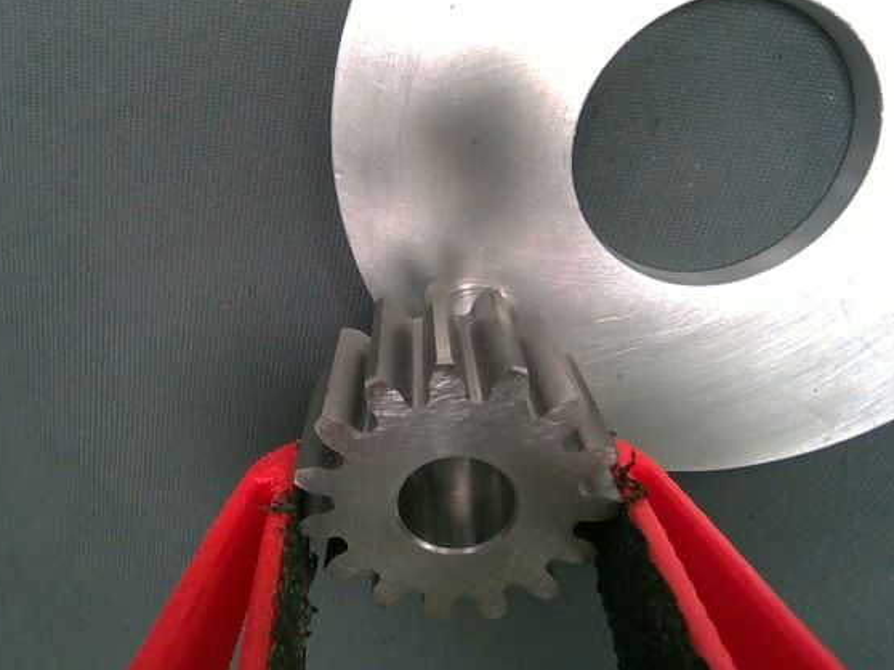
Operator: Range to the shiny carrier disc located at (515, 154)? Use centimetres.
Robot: 10.7 centimetres from the camera.
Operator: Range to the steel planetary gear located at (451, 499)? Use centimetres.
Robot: 8.5 centimetres from the camera.
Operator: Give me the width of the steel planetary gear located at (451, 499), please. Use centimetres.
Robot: My estimate is 3.9 centimetres.
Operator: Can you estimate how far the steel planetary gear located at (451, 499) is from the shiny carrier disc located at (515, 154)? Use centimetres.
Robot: approx 5.9 centimetres
